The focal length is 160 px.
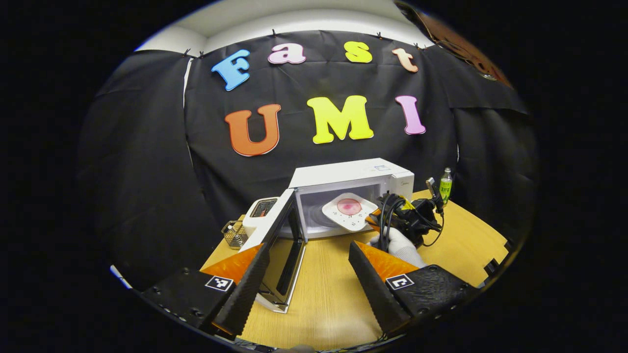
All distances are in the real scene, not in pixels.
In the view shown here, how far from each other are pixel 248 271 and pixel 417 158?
1060 millimetres

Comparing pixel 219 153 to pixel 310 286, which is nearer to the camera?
pixel 310 286

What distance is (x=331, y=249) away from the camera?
1.609 ft

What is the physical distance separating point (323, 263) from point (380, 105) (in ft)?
3.145

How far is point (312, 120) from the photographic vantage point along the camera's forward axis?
804 mm

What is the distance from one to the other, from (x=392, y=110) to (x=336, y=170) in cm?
61.4

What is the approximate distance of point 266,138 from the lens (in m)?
0.789

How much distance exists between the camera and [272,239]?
266mm

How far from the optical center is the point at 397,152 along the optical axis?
82.6 cm

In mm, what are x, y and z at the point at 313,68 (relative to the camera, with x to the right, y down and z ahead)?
(7, -748, 714)

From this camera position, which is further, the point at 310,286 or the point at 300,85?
the point at 300,85

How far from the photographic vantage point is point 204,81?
0.613m

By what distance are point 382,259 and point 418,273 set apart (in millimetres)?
41

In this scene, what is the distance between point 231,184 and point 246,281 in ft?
2.729

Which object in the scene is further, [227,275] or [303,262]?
[303,262]

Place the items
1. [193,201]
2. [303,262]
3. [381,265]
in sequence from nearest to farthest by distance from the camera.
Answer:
[381,265] < [303,262] < [193,201]

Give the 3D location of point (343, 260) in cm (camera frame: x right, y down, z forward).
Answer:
(9.9, 29.1, 43.2)

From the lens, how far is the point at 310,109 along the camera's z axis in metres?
0.789

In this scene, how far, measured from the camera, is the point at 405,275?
7.0 centimetres

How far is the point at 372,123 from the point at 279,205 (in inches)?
29.91

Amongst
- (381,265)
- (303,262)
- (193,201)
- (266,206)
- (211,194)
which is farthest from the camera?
(211,194)

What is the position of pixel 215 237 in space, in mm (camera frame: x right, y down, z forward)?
(-614, 414, 795)

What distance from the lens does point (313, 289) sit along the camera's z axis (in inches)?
12.98
